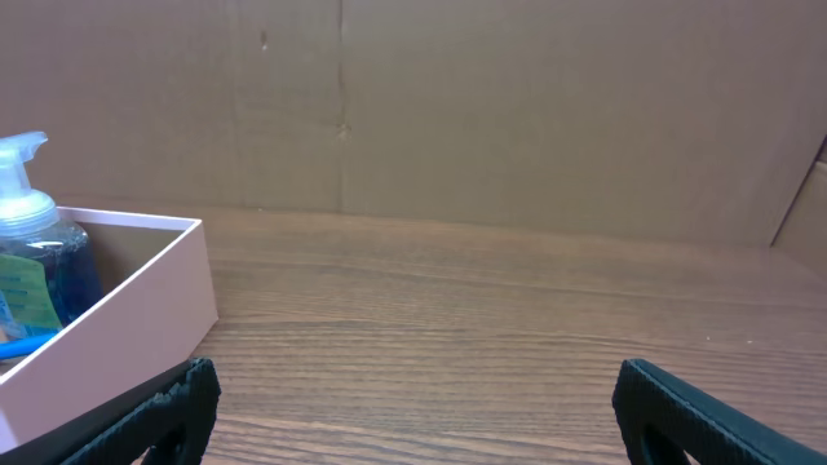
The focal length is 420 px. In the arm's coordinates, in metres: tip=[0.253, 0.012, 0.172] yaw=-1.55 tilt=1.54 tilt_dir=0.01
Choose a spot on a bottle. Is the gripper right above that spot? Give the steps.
Bottle: pixel (31, 258)
Spot straight below the gripper: below the image
Offset right in the image ≈ -0.266 m
Offset up in the image ≈ 0.188 m
Image right, in the arm's axes = (cos(yaw), sin(yaw)) = (cos(-1.55), sin(-1.55)) = (0.021, -1.000)
Image up, in the arm's axes = (-sin(yaw), cos(yaw)) = (1.000, 0.021)
Move = offset right × image right + offset up × image up = -0.266 × (0.021, -1.000) + 0.188 × (1.000, 0.021) = (0.182, 0.270) m
Goal = tip + move = (0.253, 0.012) + (0.182, 0.270) = (0.435, 0.282) m
Length of the move = √(0.182² + 0.270²) = 0.326 m
Lined up (within 0.02 m)? 0.326 ≥ 0.02, so no
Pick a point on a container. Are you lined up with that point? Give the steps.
Container: pixel (116, 322)
Spot straight below the gripper: below the image
Offset right in the image ≈ -0.174 m
Offset up in the image ≈ 0.135 m
Image right, in the arm's axes = (cos(yaw), sin(yaw)) = (cos(-1.55), sin(-1.55)) = (0.021, -1.000)
Image up, in the arm's axes = (-sin(yaw), cos(yaw)) = (1.000, 0.021)
Move = offset right × image right + offset up × image up = -0.174 × (0.021, -1.000) + 0.135 × (1.000, 0.021) = (0.131, 0.177) m
Goal = tip + move = (0.253, 0.012) + (0.131, 0.177) = (0.384, 0.189) m
Length of the move = √(0.131² + 0.177²) = 0.220 m
Lined up (within 0.02 m)? 0.220 ≥ 0.02, so no
